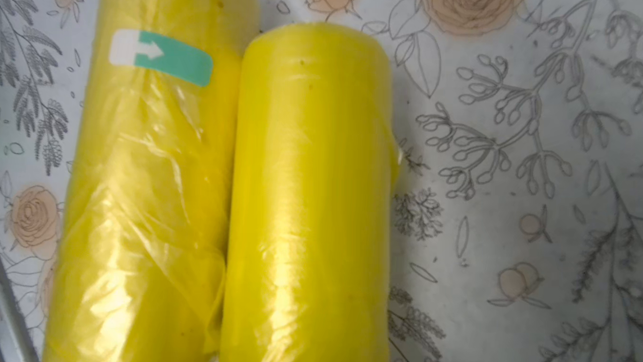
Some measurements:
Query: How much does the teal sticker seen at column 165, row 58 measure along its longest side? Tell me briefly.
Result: Around 2.9 cm long.
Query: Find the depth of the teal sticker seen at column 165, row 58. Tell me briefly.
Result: About 9.2 cm.
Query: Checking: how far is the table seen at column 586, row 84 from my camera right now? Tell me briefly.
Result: I'd say 11.5 cm.
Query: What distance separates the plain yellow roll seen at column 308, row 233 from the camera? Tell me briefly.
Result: Roughly 8.1 cm from the viewpoint.
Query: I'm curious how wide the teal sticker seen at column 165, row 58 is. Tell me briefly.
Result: About 1.0 cm, judging by the image.
